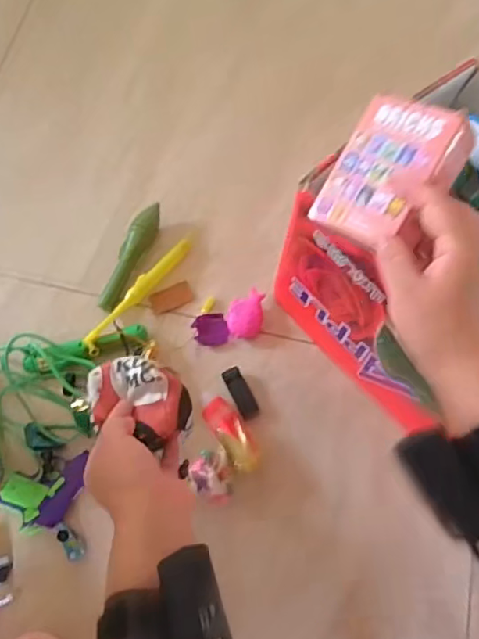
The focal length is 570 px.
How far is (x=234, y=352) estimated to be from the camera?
2.485 ft

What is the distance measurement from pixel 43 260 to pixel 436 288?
0.58 meters

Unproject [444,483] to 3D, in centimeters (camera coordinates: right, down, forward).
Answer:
(12.5, 10.1, 35.7)

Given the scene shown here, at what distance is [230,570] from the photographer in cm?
65.7

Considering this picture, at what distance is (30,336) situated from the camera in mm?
716

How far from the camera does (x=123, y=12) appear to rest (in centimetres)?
98.8

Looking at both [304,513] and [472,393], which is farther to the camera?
[304,513]

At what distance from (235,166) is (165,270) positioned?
0.20m

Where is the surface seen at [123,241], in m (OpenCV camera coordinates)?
(-0.161, -0.108, 0.791)

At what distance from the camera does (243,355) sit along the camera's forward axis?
0.76 metres

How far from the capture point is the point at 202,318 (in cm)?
76.0

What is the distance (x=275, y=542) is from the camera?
2.212 feet

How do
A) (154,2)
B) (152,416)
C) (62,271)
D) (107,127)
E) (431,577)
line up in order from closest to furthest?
(152,416)
(431,577)
(62,271)
(107,127)
(154,2)

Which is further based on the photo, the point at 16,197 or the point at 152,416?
the point at 16,197

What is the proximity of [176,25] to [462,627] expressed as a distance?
97.4 centimetres

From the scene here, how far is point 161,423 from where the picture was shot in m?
0.51

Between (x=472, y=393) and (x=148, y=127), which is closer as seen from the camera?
(x=472, y=393)

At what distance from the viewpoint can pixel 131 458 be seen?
43.0 centimetres

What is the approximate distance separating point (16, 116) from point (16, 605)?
0.70 m

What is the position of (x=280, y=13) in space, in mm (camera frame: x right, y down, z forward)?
(71, -537, 1027)

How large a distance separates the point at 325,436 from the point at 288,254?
0.772ft

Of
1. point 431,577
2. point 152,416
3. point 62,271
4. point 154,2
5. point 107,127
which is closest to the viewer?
point 152,416

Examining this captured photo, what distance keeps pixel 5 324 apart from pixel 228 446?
339 mm
